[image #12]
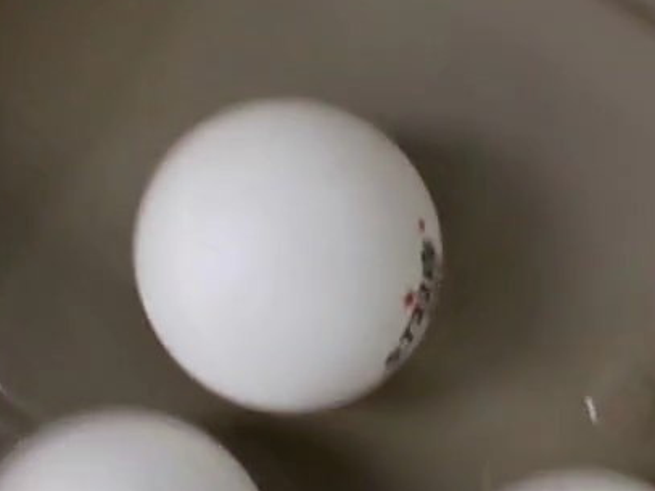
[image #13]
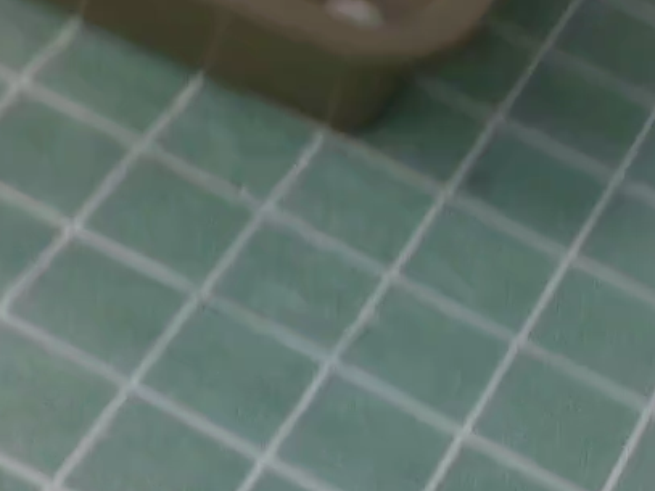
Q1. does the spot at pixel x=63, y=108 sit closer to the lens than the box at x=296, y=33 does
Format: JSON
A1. {"result": false}

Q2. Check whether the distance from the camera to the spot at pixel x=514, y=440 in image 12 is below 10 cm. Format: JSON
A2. {"result": false}

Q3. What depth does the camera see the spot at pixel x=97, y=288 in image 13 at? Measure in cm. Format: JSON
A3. {"result_cm": 44.3}

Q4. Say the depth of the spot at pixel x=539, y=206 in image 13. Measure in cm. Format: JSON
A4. {"result_cm": 46.7}

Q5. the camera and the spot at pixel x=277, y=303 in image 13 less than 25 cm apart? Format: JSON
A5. {"result": false}

